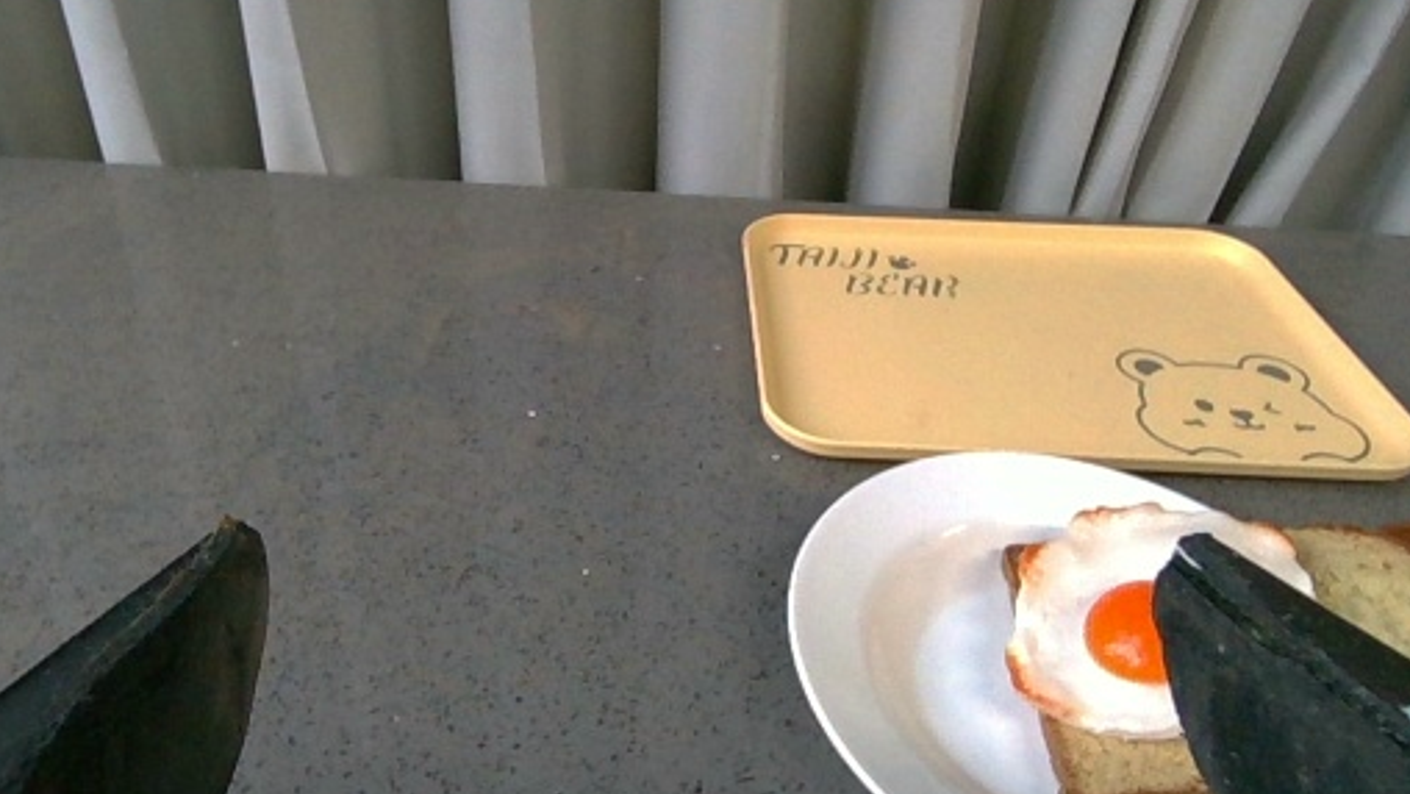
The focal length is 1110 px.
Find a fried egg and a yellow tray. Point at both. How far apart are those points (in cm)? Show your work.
Fried egg: at (1083, 653), depth ~ 36.6 cm
Yellow tray: at (1150, 348), depth ~ 57.3 cm
Gap in the image plane ~ 15.8 cm
Depth gap = 57.3 - 36.6 = 20.7 cm
Total distance = sqrt(gap in the image plane**2 + depth gap**2) = sqrt(15.8**2 + 20.7**2) = 26.0 cm
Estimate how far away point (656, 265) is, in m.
0.656
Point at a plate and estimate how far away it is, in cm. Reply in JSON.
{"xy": [897, 589], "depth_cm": 41.2}
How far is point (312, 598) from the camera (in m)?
0.424
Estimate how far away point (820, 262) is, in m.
0.650
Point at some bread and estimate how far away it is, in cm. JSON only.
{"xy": [1133, 792], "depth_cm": 33.3}
